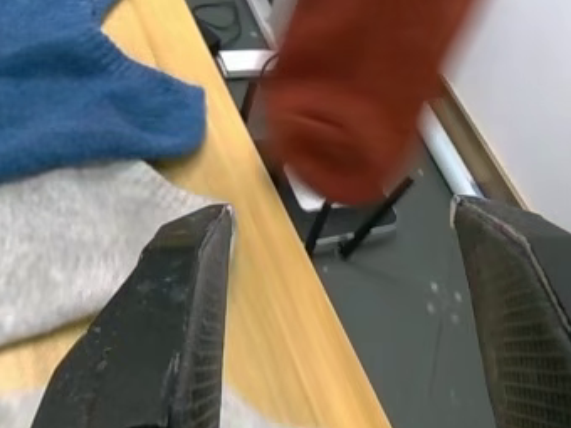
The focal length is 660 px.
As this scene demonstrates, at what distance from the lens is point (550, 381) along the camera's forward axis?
0.232ft

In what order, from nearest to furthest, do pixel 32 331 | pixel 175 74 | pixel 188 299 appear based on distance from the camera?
1. pixel 188 299
2. pixel 32 331
3. pixel 175 74

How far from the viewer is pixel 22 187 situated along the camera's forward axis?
30.7 cm

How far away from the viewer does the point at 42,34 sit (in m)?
0.36

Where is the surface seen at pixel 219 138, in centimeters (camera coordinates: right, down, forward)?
(-3.7, -4.3, 36.6)

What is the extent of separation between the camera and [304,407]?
0.958ft

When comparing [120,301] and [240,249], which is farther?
[240,249]

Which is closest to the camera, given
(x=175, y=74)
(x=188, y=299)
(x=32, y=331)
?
(x=188, y=299)

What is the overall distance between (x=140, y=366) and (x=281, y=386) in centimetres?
23.5

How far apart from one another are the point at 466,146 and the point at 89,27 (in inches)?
38.59

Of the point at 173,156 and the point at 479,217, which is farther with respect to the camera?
the point at 173,156

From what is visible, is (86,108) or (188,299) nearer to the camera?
(188,299)

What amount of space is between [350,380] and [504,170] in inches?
36.93

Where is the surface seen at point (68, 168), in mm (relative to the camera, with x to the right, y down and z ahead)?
(-105, -22, 317)

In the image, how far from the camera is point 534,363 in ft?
0.24

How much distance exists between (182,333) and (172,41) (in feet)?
1.18

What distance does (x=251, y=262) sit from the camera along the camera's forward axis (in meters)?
0.32

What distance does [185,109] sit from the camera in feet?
1.15

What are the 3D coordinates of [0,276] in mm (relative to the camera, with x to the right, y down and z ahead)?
(-121, 26, 282)

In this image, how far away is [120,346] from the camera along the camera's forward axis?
0.07 metres

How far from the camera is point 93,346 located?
69 mm

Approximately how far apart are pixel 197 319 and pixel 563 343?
0.127 ft
